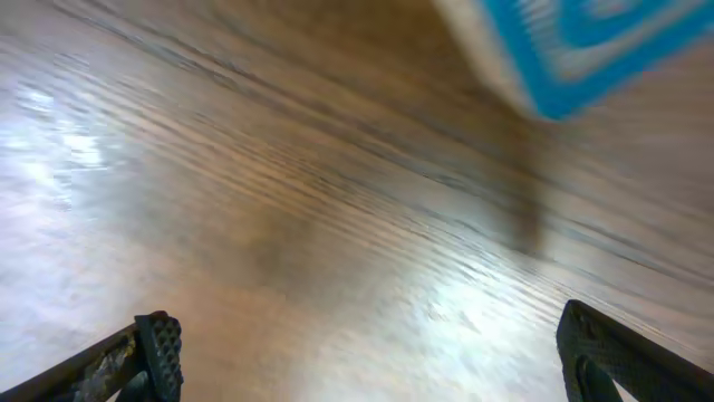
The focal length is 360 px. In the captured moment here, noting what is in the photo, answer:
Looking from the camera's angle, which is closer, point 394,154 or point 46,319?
point 394,154

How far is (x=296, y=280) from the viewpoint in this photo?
0.11 m

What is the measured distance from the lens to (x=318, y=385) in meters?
0.14

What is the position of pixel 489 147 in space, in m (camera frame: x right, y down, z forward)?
(0.032, -0.013, 0.088)

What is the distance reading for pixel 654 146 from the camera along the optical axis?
3.35 inches

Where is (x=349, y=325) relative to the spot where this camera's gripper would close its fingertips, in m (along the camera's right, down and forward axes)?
(-0.002, 0.007, 0.025)

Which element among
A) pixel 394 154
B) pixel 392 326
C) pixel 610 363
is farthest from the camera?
pixel 392 326

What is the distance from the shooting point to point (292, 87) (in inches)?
3.29

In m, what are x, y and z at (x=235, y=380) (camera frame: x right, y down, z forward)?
(-0.047, 0.069, 0.139)

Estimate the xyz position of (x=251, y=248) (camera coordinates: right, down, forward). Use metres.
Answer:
(-0.031, 0.014, 0.107)

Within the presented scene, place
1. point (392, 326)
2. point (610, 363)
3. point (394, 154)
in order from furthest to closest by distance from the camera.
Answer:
point (392, 326), point (394, 154), point (610, 363)

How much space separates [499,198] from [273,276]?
2.73 inches

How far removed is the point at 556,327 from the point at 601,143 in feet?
0.15

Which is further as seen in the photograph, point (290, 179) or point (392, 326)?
point (392, 326)

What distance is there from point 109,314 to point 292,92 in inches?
4.10

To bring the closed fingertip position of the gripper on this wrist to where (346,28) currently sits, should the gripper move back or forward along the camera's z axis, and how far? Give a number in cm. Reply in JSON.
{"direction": "back", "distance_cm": 1.8}

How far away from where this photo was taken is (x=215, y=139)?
91 millimetres

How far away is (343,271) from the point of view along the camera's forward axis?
0.359ft

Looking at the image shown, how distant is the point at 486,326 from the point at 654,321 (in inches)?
2.02

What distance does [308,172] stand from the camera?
0.308ft

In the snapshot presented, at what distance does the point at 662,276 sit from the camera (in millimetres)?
104

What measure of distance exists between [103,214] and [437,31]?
103 millimetres

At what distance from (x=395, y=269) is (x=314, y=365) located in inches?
2.11

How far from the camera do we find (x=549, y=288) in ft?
0.35

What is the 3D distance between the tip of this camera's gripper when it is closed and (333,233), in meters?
0.03

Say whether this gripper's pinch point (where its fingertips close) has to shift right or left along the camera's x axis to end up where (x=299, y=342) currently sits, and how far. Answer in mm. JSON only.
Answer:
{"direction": "left", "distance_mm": 19}
